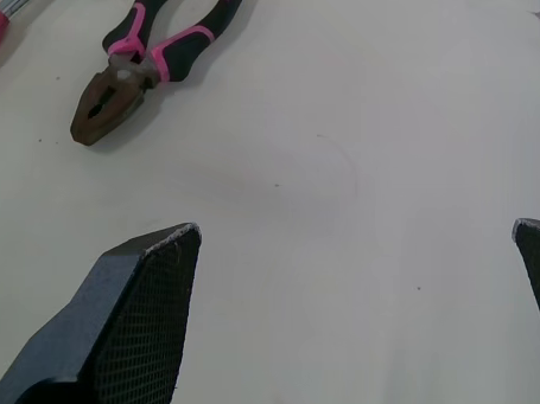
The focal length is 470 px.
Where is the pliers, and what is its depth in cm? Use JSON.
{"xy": [115, 93], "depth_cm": 23.3}
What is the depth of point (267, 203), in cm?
22.9
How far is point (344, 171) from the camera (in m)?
0.25
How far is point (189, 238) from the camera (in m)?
0.10
